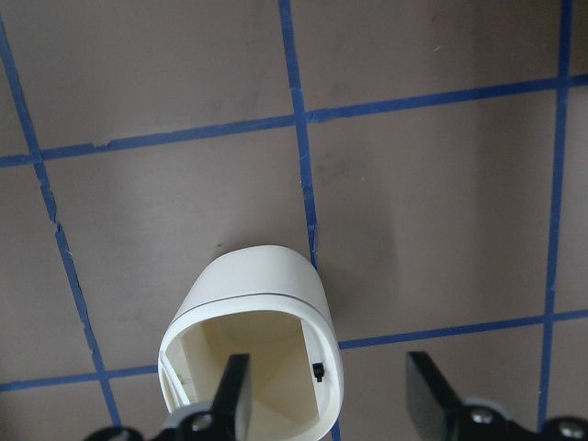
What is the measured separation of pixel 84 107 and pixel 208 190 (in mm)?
129

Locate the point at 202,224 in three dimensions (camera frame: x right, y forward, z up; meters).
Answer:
(-0.093, 0.409, -0.007)

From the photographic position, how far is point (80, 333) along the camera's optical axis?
44.0cm

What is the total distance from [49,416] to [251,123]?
39.7 centimetres

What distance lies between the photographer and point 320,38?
36.1 centimetres

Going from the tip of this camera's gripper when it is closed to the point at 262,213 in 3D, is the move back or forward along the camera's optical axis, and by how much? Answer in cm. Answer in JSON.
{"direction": "forward", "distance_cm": 24.7}

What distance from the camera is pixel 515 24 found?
0.36 m

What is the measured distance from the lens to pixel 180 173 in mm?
393

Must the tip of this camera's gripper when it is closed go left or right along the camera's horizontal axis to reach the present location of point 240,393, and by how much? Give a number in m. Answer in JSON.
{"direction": "left", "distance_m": 0.028}

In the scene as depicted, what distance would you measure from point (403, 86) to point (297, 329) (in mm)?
256

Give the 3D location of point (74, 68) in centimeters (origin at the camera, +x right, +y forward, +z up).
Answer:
(-19.3, 36.3, 12.8)

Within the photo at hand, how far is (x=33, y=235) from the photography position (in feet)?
1.33

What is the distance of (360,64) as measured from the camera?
14.49 inches

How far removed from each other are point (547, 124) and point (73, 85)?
16.68 inches

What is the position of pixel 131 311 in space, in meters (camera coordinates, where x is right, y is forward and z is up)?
(-0.172, 0.435, -0.097)

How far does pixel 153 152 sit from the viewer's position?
386 millimetres

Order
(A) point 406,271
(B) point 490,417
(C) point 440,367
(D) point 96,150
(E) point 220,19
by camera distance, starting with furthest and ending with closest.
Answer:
1. (C) point 440,367
2. (A) point 406,271
3. (D) point 96,150
4. (E) point 220,19
5. (B) point 490,417

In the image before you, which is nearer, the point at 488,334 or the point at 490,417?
the point at 490,417

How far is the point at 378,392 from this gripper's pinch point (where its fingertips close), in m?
0.35

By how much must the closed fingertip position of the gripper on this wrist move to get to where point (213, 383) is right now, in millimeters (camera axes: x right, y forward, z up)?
(-81, 186, -75)

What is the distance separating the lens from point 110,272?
0.42 meters

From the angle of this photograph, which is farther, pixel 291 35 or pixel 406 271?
pixel 406 271

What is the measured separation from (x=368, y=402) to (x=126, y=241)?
0.31 metres

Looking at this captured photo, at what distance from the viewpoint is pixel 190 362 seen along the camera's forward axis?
31.3 centimetres

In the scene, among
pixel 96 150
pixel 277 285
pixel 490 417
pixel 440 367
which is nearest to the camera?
pixel 490 417

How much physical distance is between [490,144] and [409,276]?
147mm

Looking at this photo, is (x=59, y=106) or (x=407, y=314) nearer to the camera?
(x=59, y=106)
